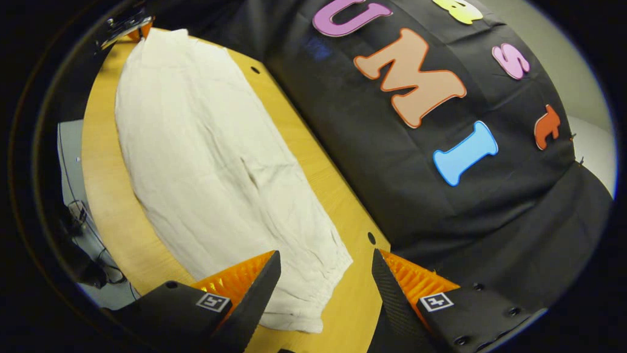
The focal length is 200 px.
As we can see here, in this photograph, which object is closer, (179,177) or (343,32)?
(179,177)

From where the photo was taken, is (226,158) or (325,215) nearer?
(226,158)

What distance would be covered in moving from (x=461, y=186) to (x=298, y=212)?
73.6 centimetres

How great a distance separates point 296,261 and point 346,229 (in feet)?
0.955

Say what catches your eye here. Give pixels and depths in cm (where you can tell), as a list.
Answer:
- table [114, 201]
- trousers [212, 159]: 31.4 cm

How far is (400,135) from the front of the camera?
69.7cm

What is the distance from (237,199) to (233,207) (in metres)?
0.021

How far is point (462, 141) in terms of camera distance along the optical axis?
24.44 inches

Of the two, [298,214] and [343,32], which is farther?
[343,32]

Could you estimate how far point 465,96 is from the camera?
1.789ft

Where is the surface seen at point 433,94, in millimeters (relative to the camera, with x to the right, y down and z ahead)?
(460, -358, 587)

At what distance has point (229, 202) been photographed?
11.91 inches

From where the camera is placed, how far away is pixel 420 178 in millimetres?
730

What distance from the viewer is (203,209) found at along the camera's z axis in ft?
0.831

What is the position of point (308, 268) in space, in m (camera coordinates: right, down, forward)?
(-0.014, 0.210, 0.353)

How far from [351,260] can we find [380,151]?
0.486 meters

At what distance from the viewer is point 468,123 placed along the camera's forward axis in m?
0.587

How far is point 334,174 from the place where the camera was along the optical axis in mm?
794
